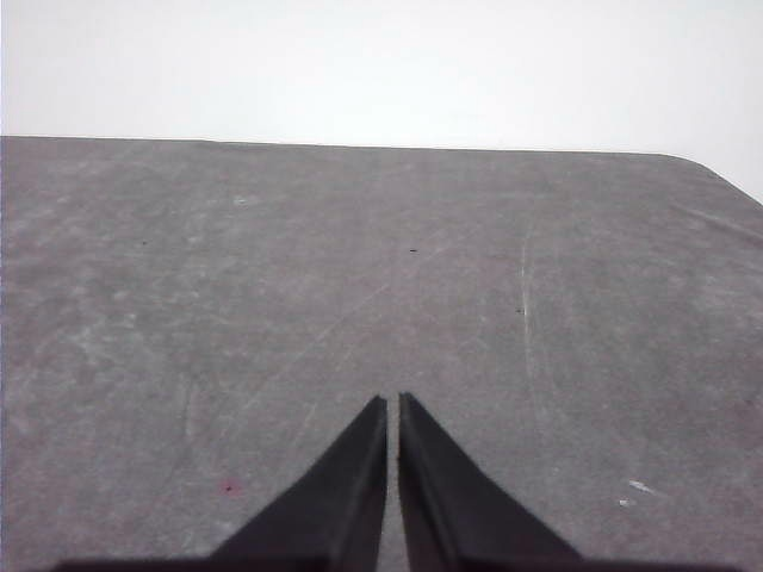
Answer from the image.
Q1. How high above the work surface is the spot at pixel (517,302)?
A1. Measured up from the work surface, the spot at pixel (517,302) is at 0.0 centimetres.

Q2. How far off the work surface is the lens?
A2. The camera is 21.3 centimetres above the work surface.

